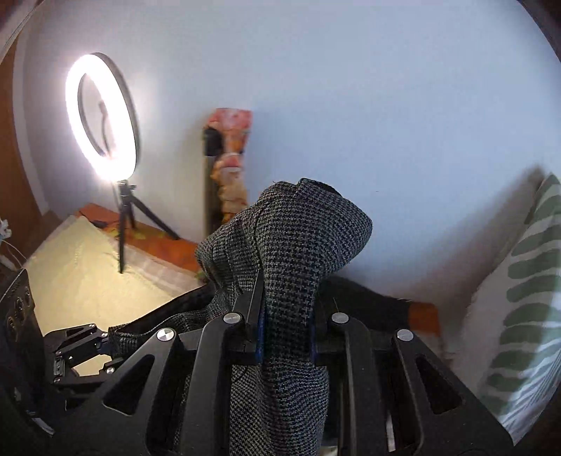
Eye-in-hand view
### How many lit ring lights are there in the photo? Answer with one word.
One

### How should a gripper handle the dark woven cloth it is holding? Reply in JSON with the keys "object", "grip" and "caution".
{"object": "dark woven cloth", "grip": "pinch a gathered fold firmly between the fingers", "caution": "move slowly so the loose fabric does not snag on the gripper or nearby things"}

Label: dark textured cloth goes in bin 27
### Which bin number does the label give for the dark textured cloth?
The label says the cloth goes in bin 27.

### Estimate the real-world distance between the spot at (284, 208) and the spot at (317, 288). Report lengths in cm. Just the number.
4.0

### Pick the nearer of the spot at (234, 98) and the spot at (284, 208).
spot at (284, 208)

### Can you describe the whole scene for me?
A black gripper is in the foreground with a bunched dark, textured cloth between its fingers. Behind it are a pale wall, a glowing ring light on a small black tripod and a cream-coloured surface with orange-brown wood near it. A white fabric with green markings is on the right side.

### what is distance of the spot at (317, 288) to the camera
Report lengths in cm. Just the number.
8.9

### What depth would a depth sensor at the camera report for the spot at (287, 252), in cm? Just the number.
9.4

